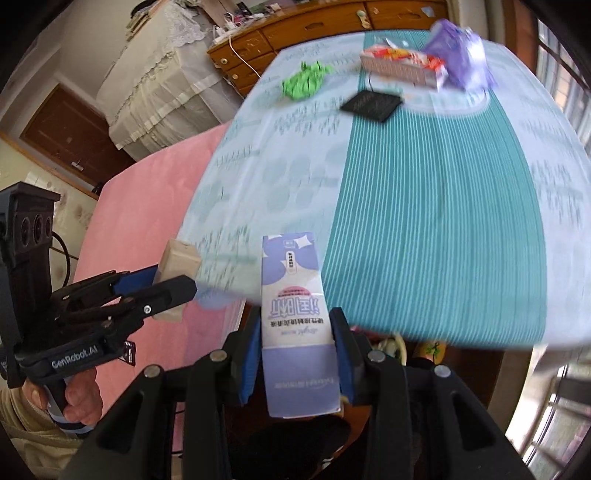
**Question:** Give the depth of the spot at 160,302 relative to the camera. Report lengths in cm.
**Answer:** 11.9 cm.

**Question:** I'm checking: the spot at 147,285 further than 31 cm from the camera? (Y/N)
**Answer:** N.

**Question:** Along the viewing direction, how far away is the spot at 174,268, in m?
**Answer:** 0.141 m.

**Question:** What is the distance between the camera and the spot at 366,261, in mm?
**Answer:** 192 mm.

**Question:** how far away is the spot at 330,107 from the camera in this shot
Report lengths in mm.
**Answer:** 277 mm.

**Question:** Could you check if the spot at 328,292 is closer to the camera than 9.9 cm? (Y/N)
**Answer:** N.

